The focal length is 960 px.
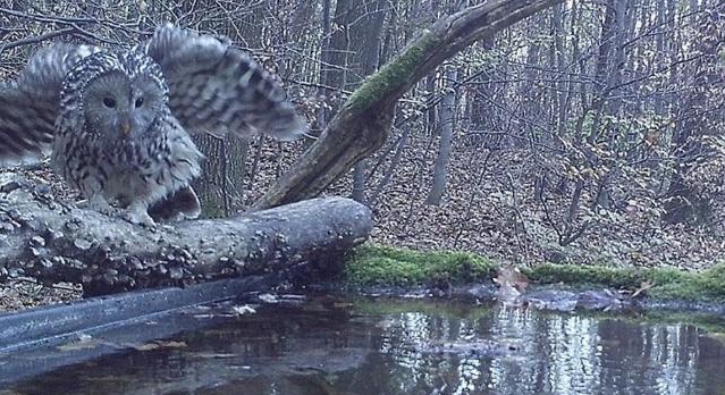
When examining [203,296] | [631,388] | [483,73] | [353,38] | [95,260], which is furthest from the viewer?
[353,38]

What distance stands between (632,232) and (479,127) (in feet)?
7.58

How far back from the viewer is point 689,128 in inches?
484

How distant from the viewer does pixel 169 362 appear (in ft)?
10.7

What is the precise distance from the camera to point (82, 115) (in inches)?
172

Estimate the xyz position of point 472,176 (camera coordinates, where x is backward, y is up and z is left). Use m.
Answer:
(-12.92, 0.28, -1.48)

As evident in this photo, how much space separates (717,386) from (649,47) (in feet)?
32.4

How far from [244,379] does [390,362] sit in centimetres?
61

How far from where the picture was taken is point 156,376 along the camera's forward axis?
119 inches

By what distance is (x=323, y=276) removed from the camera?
573 centimetres

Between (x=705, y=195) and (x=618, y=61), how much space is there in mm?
2360

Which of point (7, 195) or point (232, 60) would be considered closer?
point (7, 195)

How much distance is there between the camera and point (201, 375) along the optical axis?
121 inches

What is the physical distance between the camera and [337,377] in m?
3.12

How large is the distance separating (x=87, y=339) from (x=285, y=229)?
177 centimetres

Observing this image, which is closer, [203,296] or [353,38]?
[203,296]

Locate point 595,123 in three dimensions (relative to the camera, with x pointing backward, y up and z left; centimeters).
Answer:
(-1179, 91, -285)

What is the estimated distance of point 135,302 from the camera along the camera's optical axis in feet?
13.6

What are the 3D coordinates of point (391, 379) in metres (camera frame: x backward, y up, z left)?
(-3.11, -0.59, -0.10)

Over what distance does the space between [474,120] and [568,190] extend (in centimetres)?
216

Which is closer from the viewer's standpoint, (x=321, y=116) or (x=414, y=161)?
(x=321, y=116)

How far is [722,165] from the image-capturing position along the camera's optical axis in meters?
12.0

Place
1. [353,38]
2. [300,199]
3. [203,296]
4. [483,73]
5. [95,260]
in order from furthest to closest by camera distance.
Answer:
[353,38] → [483,73] → [300,199] → [203,296] → [95,260]
